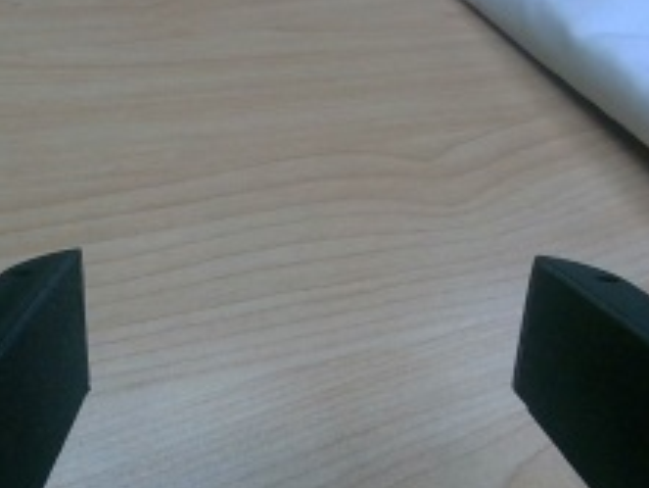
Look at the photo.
Which of these is closer to the viewer: the point at (632, 292) or the point at (615, 210)?
the point at (632, 292)

I'd like the distance from the camera to the point at (397, 60).
~29.5 cm

In this image, which is closer: the point at (506, 298) or the point at (480, 183)?
the point at (506, 298)

How far is it from the point at (480, 183) over to the point at (571, 136)?
~5.6 cm

Less than 13 cm between the lens and the point at (359, 89)? Yes or no?
no

What's the distance from my viewpoint to the point at (571, 136)?
~26.6 cm

dist the point at (615, 210) to the point at (632, 292)?
~15.7 cm

